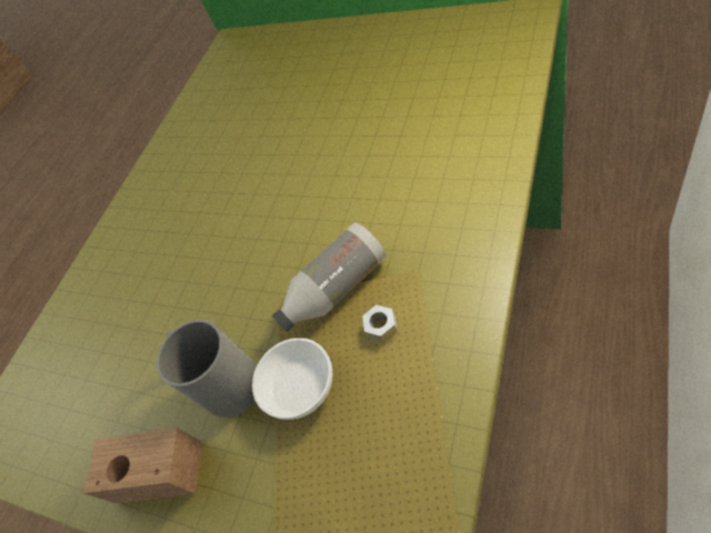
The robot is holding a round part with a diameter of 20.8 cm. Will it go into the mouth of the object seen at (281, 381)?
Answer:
nope
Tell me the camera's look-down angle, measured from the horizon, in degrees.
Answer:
52
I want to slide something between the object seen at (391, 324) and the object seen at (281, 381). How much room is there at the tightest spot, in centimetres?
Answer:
5.5
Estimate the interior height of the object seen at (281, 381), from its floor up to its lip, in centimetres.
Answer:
2.6
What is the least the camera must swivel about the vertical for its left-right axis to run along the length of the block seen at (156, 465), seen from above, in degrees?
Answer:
2
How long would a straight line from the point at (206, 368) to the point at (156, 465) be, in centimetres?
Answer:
14.1
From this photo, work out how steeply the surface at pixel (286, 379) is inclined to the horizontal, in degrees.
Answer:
0
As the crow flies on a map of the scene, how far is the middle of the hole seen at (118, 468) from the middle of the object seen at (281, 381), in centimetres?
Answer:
22.2
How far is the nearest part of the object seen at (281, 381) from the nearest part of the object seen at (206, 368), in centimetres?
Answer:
0.6
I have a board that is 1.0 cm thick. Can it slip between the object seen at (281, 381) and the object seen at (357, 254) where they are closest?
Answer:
yep
